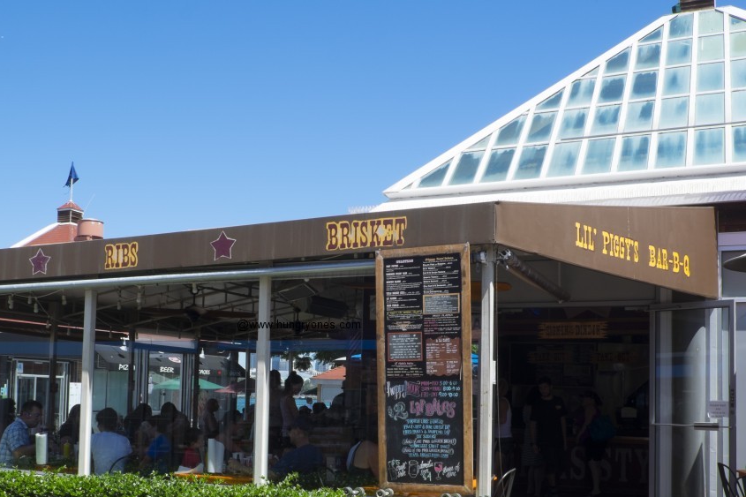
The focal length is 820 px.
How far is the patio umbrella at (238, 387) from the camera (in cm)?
795.3
